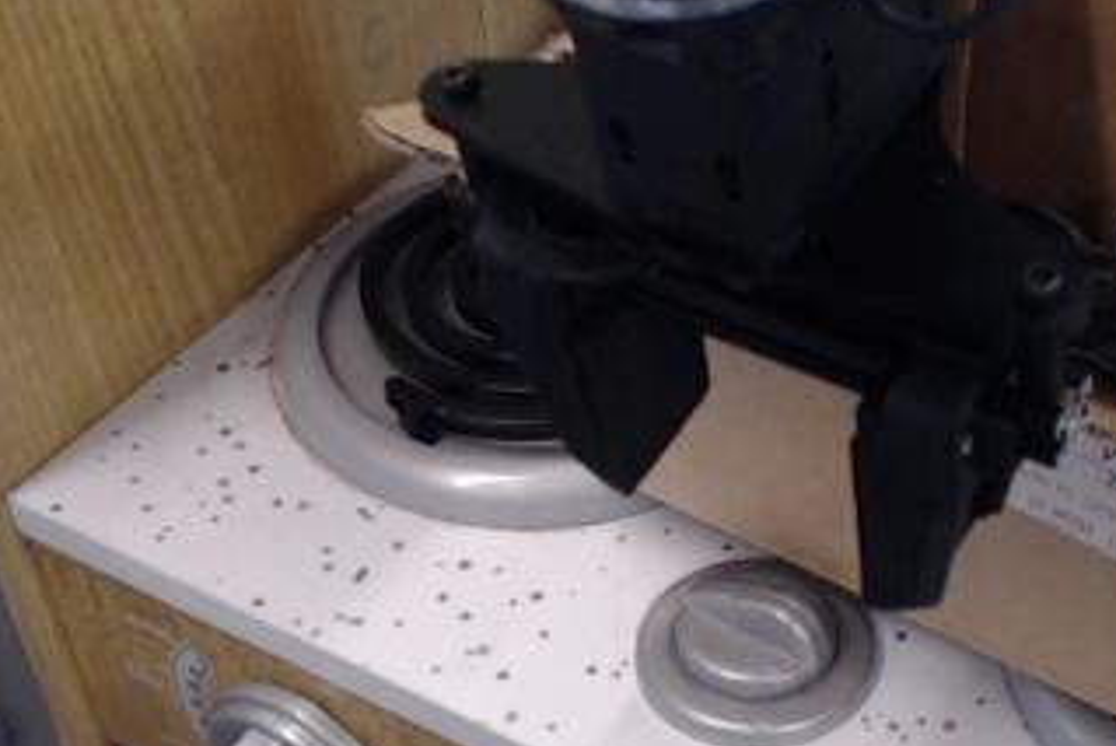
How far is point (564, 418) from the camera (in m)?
0.32
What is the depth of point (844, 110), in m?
0.27
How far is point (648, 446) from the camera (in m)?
0.34
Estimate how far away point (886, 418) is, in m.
0.28
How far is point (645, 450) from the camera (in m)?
0.34
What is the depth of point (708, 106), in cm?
25.3
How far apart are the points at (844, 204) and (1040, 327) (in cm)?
3.3
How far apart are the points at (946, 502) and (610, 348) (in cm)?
6.2
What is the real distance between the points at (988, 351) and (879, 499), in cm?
2.8
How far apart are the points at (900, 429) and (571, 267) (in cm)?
5.6
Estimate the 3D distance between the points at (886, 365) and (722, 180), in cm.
3.6
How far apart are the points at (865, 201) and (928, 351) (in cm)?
2.1
